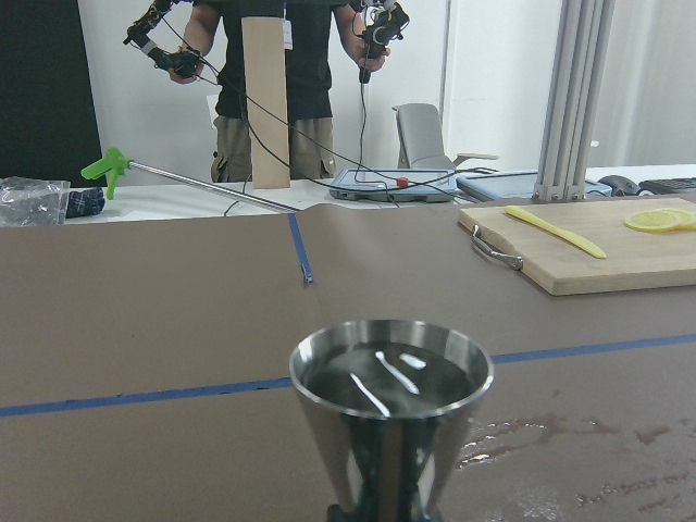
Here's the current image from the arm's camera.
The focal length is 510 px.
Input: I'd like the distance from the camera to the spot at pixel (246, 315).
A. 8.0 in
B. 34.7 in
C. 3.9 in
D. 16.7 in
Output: D
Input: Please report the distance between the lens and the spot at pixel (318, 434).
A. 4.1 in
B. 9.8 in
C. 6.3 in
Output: C
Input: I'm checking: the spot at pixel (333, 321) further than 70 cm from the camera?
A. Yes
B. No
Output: B
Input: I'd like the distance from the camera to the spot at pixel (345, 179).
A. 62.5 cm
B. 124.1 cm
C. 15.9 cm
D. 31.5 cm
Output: B
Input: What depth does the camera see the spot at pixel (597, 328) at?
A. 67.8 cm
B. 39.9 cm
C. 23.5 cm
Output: B
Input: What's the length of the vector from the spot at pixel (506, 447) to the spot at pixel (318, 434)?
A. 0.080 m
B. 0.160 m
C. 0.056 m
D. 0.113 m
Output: B
